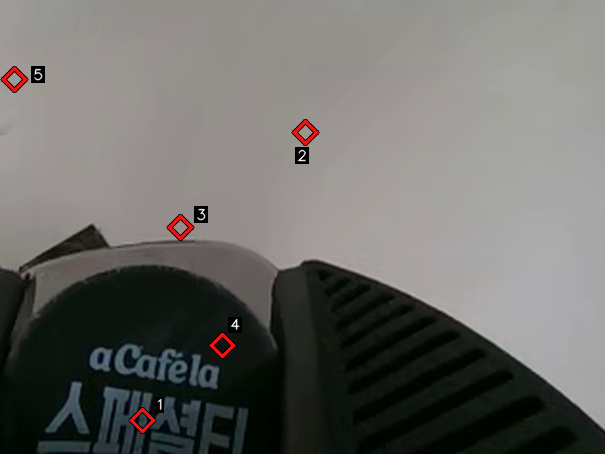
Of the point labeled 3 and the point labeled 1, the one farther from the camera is the point labeled 3.
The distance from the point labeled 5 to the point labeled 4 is 0.24 meters.
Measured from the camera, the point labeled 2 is 0.32 meters away.
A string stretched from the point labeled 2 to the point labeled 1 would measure 0.23 meters.
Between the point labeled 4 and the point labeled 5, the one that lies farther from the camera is the point labeled 5.
